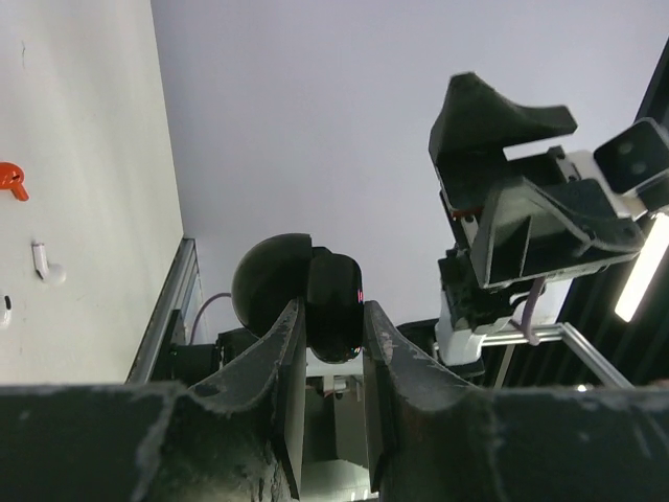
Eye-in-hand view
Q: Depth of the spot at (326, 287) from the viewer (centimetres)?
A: Its depth is about 13.3 cm.
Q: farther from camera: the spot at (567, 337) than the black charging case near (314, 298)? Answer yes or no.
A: Yes.
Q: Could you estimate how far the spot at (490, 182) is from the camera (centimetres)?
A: Somewhere near 27.8 cm.
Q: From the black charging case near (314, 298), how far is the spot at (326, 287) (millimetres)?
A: Roughly 6 mm.
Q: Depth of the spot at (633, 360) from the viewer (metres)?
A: I'd say 2.142 m.
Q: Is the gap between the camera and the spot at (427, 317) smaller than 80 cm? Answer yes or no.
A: No.
